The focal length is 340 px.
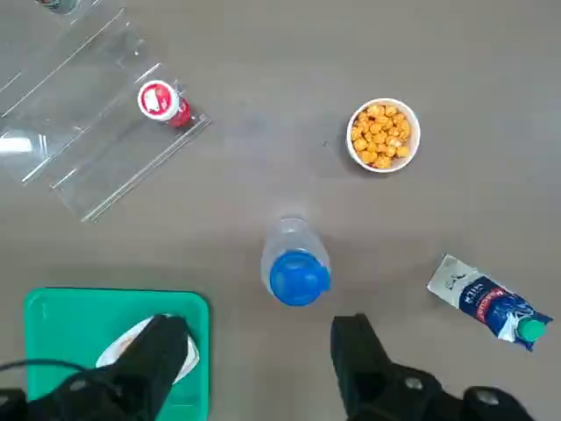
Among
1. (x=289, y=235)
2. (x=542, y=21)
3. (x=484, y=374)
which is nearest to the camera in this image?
(x=289, y=235)

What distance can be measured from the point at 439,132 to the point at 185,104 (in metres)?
0.437

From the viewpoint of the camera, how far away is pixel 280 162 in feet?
1.983

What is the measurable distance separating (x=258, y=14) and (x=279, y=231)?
37.3cm

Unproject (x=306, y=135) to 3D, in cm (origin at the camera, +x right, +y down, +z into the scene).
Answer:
(4.1, -13.9, 59.9)

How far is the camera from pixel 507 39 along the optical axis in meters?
0.582

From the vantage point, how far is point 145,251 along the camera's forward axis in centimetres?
62.1

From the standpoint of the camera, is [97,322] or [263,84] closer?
[263,84]

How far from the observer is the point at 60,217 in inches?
24.10

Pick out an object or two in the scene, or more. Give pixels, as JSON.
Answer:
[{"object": "clear display stand", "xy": [83, 132]}]

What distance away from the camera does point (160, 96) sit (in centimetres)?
48.3

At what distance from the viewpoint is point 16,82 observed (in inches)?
22.99

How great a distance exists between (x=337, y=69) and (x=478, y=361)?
0.609m

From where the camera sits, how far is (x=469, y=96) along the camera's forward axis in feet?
1.944

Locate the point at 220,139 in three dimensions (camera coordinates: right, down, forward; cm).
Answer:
(-11.1, -13.3, 59.9)

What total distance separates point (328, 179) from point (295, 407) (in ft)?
1.461

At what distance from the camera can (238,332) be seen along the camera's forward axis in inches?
25.18

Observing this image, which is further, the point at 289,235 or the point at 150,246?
the point at 150,246
